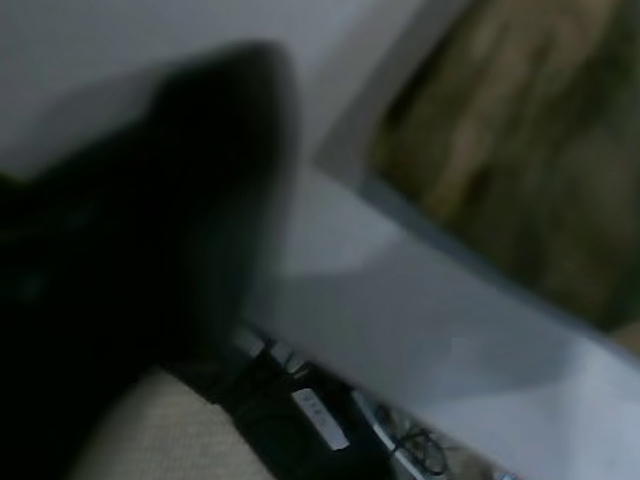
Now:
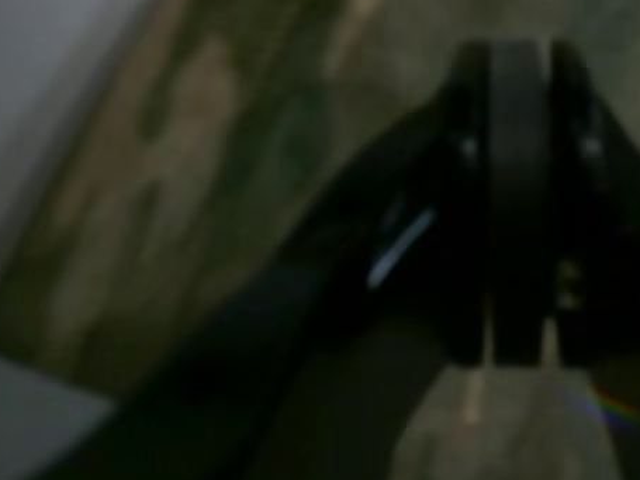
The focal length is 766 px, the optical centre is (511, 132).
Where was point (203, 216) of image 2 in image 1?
[596, 74]
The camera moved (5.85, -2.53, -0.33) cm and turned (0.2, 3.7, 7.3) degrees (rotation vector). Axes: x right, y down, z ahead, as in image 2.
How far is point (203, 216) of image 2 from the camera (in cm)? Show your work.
Same point in image 1: (596, 74)
Lens distortion: small
Corrected for the turn = (596, 74) rotated by (-0.2, -3.7, -7.3) degrees = (538, 70)
Disparity in x = 538 - 203 = 335 px
Pixels from centre = 538 - 511 = 27 px
Depth = (focal length * move right - pixels from centre * move ahead) / disparity = (766 * 5.85 - 27 * (-0.33)) / 335 = (4481.1 - (-8.91)) / 335 = 4490.01 / 335 = 13.4 cm
